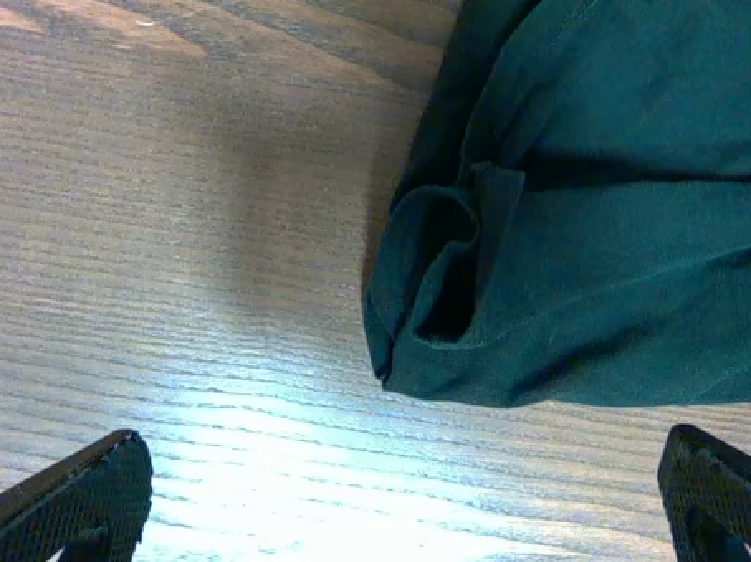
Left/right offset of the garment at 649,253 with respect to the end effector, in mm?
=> 105 mm right
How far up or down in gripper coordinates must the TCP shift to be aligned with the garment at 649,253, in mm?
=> 21 mm down
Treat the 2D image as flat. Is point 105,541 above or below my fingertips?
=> below
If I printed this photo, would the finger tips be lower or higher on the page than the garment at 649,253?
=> lower
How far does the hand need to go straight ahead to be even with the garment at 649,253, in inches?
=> 5 in
